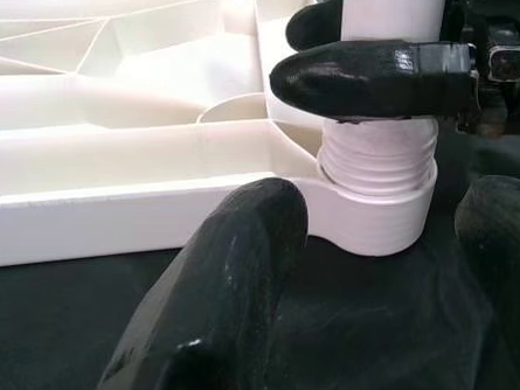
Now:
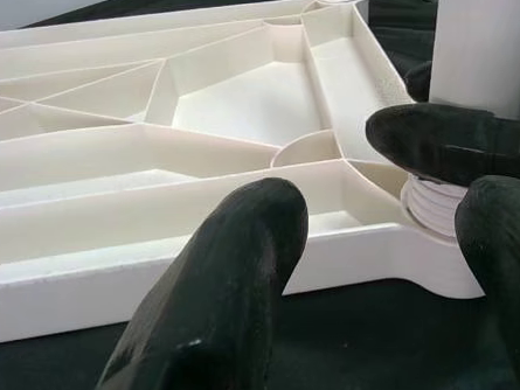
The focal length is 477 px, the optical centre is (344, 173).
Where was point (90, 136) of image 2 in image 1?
[17, 82]
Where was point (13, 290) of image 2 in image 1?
out of view
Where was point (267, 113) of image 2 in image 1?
[207, 77]
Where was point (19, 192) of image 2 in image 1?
out of view
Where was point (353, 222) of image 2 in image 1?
hidden
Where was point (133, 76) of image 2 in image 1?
[73, 31]
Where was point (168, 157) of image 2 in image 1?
[98, 109]
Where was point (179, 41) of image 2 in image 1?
[127, 3]
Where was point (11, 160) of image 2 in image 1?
out of view
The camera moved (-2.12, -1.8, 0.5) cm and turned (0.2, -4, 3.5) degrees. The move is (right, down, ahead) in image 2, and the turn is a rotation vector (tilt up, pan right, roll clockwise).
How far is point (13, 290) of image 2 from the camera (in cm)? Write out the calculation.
Match in image 1: out of view, so can't triangulate
Depth ~ 18.9 cm
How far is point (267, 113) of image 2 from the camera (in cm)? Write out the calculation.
Match in image 1: (207, 77)
Lens distortion: small
Corrected for the turn = (207, 77) rotated by (-0.2, 4, -3.5) degrees = (237, 88)
Parallax in x = 237 - 267 = -30 px
Pixels from centre = 237 - 344 = -107 px
Depth = (focal length * move right - pixels from centre * move ahead) / parallax = (477 * (-2.12) - (-107) * 0.5) / (-30) = (-1011.24 - (-53.5)) / (-30) = -957.74 / (-30) = 31.9 cm
